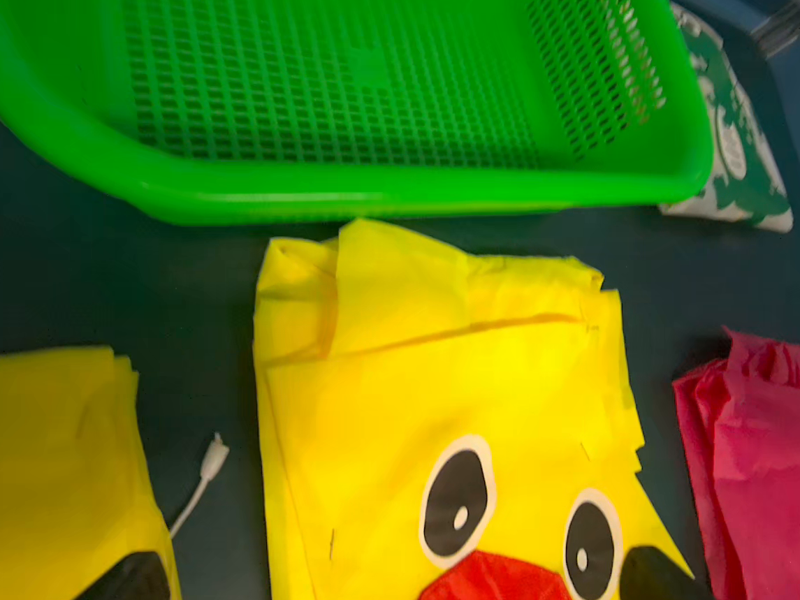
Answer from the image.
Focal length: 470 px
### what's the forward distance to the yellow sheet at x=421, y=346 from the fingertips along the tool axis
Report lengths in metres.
0.135 metres.

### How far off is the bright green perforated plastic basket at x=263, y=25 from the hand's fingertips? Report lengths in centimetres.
27.5 centimetres.

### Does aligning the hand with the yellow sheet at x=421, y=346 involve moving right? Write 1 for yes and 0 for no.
1

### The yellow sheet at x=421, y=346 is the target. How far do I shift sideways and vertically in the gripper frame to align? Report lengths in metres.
0.011 metres to the right, 0.053 metres down.

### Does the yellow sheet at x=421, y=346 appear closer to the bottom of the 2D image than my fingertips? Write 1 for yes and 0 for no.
0.

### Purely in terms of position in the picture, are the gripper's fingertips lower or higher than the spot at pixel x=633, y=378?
Lower.

